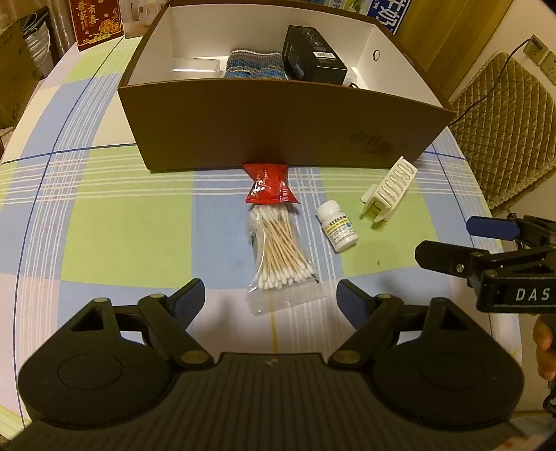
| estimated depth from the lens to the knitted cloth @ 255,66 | 330 millimeters |
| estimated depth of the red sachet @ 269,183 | 248 millimeters |
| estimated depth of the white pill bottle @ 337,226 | 244 millimeters |
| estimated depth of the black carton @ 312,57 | 273 millimeters |
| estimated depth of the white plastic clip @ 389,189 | 250 millimeters |
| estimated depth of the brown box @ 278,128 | 231 millimeters |
